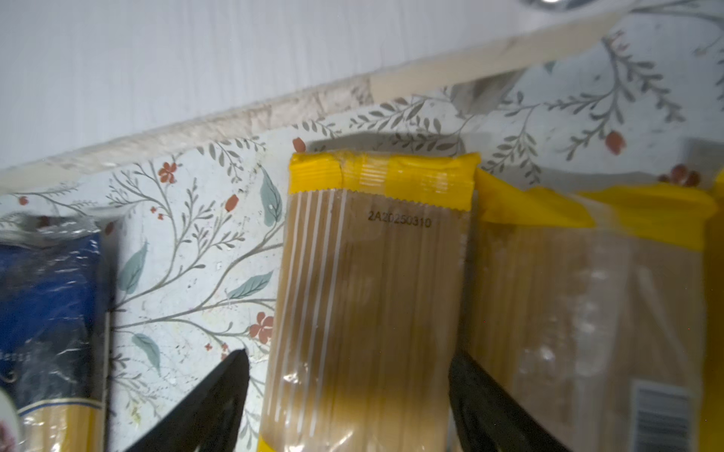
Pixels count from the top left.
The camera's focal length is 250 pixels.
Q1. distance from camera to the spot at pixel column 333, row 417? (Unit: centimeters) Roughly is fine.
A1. Approximately 10 cm.

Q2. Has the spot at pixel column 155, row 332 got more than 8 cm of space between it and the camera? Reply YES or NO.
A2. YES.

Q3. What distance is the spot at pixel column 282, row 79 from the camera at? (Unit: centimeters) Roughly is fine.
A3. Approximately 8 cm.

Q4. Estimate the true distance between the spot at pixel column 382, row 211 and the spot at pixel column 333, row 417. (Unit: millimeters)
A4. Best guess: 82 mm.

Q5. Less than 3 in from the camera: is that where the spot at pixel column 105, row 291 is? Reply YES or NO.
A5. NO.

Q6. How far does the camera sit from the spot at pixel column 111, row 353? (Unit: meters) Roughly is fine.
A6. Maybe 0.15 m.

